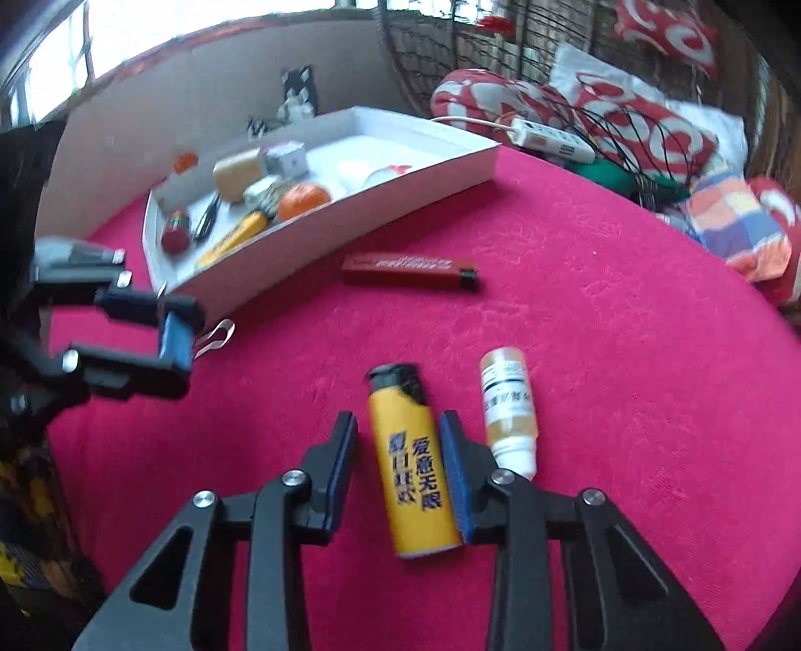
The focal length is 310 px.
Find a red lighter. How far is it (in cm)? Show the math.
Position in the image: (408, 267)
Edges: (341, 266), (479, 276)
Apparent span = sqrt((479 - 341)^2 + (276 - 266)^2) = 138 px
Actual span: about 7.0 cm
Distance = focal length * actual span / apparent span = 310 * 7.0 / 138 = 15.7 cm
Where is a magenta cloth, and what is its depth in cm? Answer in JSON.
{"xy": [601, 350], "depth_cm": 13.1}
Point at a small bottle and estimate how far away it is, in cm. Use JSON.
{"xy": [508, 410], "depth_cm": 9.6}
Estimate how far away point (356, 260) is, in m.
0.155
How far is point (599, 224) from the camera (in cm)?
20.0
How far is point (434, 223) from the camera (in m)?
0.193
